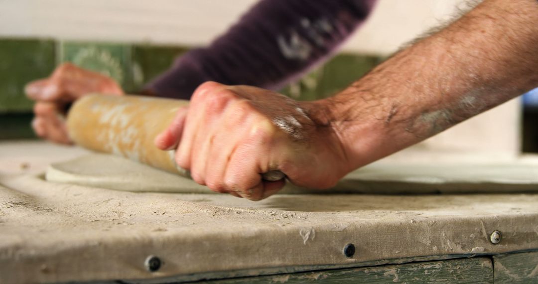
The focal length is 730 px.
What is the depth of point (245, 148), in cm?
38.7
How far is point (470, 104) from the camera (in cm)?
40.6
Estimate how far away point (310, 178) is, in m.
0.40
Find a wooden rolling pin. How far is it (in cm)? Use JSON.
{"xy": [128, 128], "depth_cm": 50.9}
